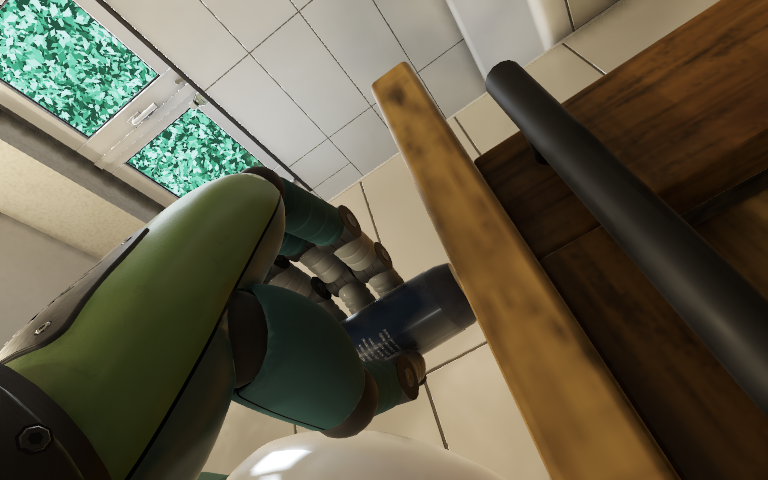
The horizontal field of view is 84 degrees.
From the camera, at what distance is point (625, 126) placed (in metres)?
0.14

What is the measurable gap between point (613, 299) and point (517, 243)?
1.19 inches

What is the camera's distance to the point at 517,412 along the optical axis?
44.3 cm

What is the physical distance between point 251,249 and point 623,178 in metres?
0.09

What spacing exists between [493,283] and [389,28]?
1.46 m

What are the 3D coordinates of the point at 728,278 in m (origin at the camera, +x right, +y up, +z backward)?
(0.062, -0.007, -0.077)

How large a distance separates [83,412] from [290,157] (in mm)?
1637

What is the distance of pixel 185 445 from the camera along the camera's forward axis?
7.3cm

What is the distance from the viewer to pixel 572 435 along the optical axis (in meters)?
0.08

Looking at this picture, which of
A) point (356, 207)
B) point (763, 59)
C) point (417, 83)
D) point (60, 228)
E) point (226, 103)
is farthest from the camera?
point (60, 228)

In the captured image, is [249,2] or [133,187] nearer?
[249,2]

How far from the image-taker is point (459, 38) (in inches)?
57.66

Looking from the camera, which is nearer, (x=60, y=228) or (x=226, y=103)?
(x=226, y=103)

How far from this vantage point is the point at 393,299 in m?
0.18

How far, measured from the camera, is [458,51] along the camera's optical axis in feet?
4.91

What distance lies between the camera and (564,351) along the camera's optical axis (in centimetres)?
8.9

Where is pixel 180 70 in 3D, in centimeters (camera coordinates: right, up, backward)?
(-62.8, 52.3, -132.8)

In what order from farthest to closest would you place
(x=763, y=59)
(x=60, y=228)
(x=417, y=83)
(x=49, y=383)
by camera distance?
1. (x=60, y=228)
2. (x=417, y=83)
3. (x=763, y=59)
4. (x=49, y=383)

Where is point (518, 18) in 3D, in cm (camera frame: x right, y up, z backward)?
(43.1, 70.9, -137.8)

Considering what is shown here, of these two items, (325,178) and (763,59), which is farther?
(325,178)

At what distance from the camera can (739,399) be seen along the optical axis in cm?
8.9

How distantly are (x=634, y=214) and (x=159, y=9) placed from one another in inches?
57.14

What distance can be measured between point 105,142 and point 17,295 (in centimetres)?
60.1
